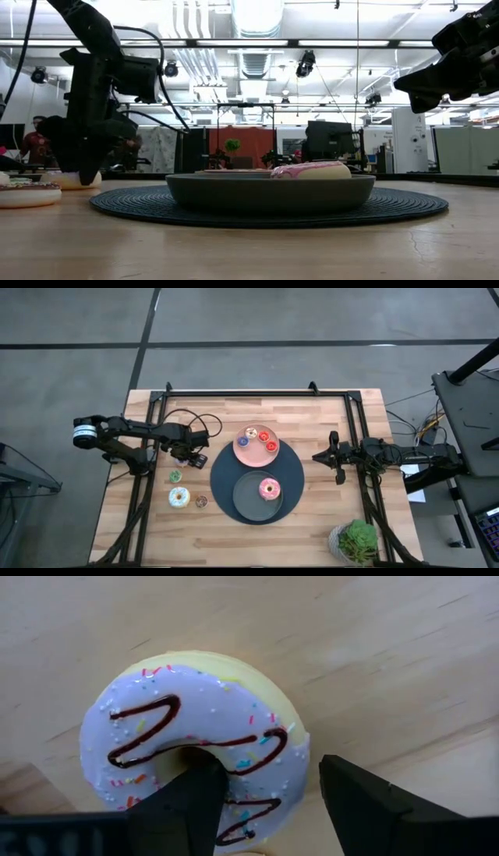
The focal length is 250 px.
> Which of the spot at pixel (x=279, y=594) or the spot at pixel (x=485, y=813) is the shorter distance from the camera? Answer in a sentence.
Of the spot at pixel (x=279, y=594) and the spot at pixel (x=485, y=813), the lower depth value goes to the spot at pixel (x=279, y=594).
> Where along the depth axis is the lilac donut at (x=194, y=725), counting from the camera? Answer in a sentence.
The camera is separated from the lilac donut at (x=194, y=725) by 0.076 m.
> Say the depth of the spot at pixel (x=404, y=804). Answer in a sentence.
By my estimate, the spot at pixel (x=404, y=804) is 0.063 m from the camera.
> Would you say the spot at pixel (x=74, y=702) or the spot at pixel (x=119, y=731) is farther from the camera? Answer in a sentence.
Out of the spot at pixel (x=74, y=702) and the spot at pixel (x=119, y=731), the one further from the camera is the spot at pixel (x=74, y=702).
> So how far is the spot at pixel (x=279, y=594) from the spot at pixel (x=215, y=747)? Answer in a sentence.
distance from the spot at pixel (x=279, y=594) to the spot at pixel (x=215, y=747) is roughly 0.058 m
> In this picture, how far from the camera is the spot at pixel (x=215, y=747)? Answer in a sentence.
In camera coordinates, the spot at pixel (x=215, y=747) has a depth of 0.079 m.
> Camera distance of the spot at pixel (x=266, y=630)? Answer in a sentence.
The estimated depth of the spot at pixel (x=266, y=630) from the camera is 0.093 m.
> How far do you reckon the spot at pixel (x=266, y=630) is from the lilac donut at (x=194, y=725)? Answer in a sentence.
Between the spot at pixel (x=266, y=630) and the lilac donut at (x=194, y=725), the distance is 0.045 m.
